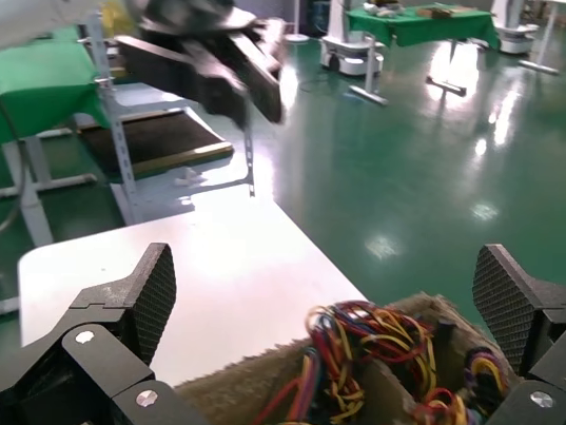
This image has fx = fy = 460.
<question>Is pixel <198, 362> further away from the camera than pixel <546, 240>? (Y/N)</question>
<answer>N.</answer>
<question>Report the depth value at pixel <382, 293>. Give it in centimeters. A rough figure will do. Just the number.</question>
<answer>179</answer>
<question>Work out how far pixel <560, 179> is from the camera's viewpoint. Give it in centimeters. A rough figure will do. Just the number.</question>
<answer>251</answer>
